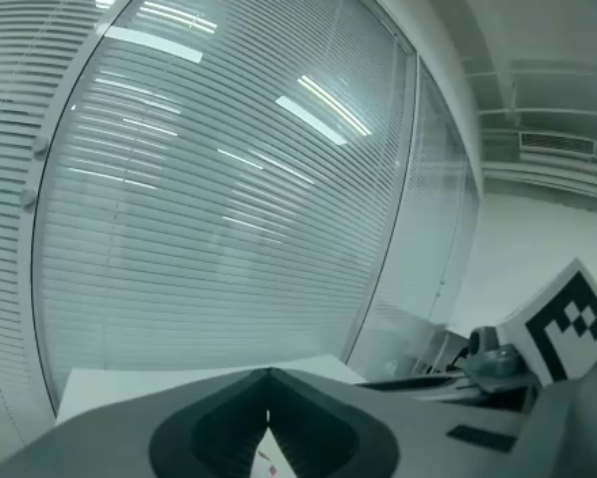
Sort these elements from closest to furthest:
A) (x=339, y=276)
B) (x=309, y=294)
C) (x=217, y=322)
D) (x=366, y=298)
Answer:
1. (x=217, y=322)
2. (x=309, y=294)
3. (x=339, y=276)
4. (x=366, y=298)

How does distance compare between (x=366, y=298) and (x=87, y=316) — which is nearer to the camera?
(x=87, y=316)

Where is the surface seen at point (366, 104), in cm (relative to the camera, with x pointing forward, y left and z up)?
(67.3, -24.9, 48.0)

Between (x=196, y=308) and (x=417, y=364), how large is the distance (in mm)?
2125

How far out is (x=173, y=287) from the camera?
1.238 ft

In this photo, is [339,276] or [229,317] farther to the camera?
[339,276]

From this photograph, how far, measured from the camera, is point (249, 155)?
17.77 inches

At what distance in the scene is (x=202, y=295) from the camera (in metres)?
0.42

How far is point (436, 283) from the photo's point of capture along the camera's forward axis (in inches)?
54.25

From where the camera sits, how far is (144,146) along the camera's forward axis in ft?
1.02

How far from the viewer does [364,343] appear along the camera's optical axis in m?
0.88

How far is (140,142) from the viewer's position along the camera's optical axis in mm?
305

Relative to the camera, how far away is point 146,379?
0.28m

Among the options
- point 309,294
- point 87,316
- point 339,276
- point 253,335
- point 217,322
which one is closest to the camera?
point 87,316

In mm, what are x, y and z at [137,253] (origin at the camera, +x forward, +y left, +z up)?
(326, 317, -20)

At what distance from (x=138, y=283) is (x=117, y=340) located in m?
0.15

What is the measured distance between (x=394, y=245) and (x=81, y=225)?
102.7 cm

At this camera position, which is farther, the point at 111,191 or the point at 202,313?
the point at 202,313

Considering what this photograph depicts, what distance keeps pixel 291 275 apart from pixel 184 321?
0.31 m

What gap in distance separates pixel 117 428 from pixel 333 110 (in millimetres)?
736

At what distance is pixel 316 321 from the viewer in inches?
26.22

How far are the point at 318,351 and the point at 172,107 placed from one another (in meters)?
0.86

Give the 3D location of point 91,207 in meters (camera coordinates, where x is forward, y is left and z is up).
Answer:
(0.262, 0.374, 0.076)
